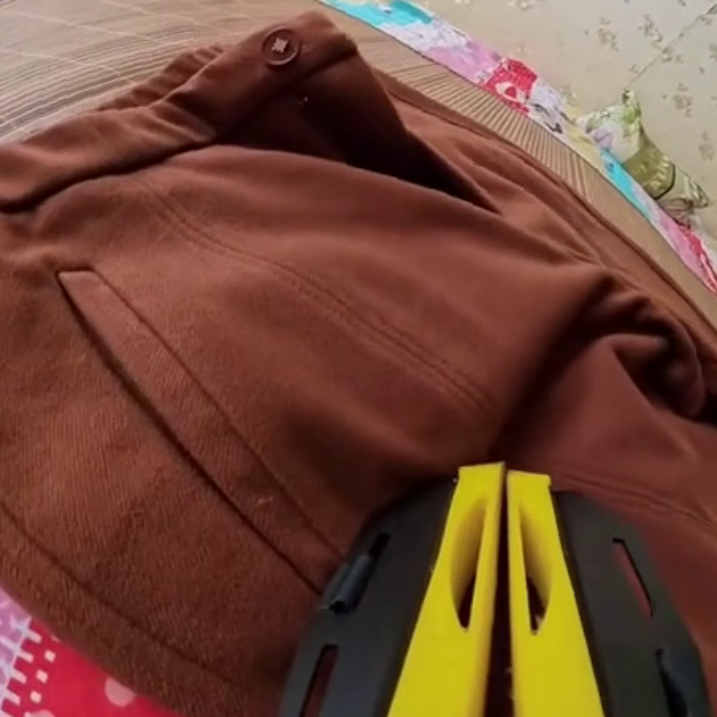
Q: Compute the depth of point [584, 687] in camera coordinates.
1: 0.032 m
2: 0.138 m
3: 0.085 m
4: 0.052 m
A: 4
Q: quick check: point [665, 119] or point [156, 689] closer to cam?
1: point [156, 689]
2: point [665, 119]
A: 1
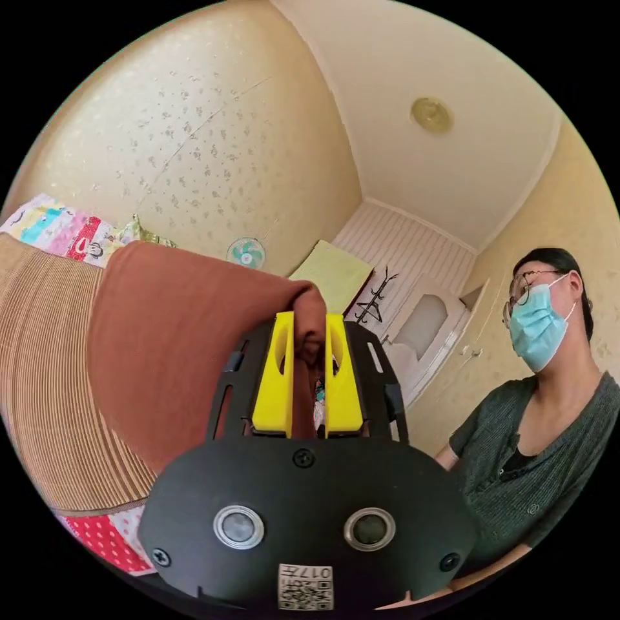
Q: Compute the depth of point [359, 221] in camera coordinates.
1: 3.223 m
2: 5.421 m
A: 1
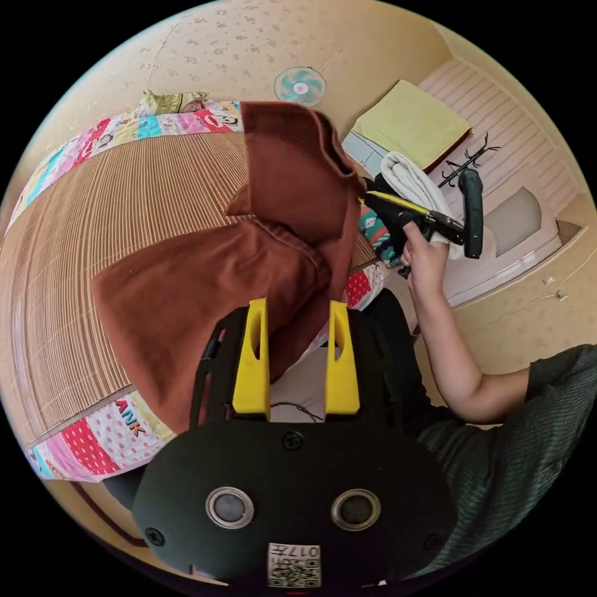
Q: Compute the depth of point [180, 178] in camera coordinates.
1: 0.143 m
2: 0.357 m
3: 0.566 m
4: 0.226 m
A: 2
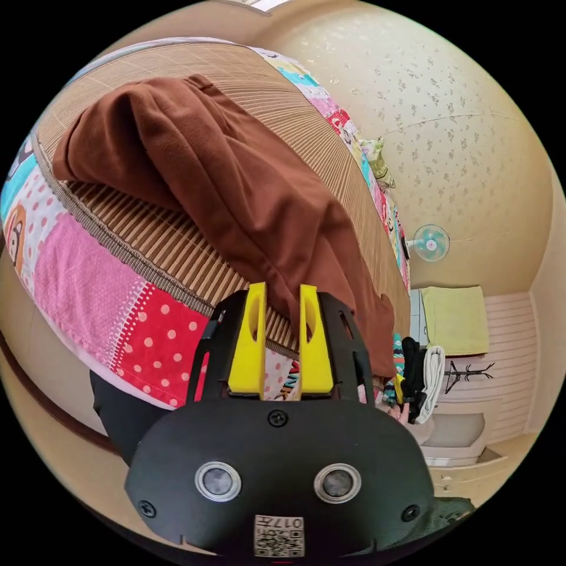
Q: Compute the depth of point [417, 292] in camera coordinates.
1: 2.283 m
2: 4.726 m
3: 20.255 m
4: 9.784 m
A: 1
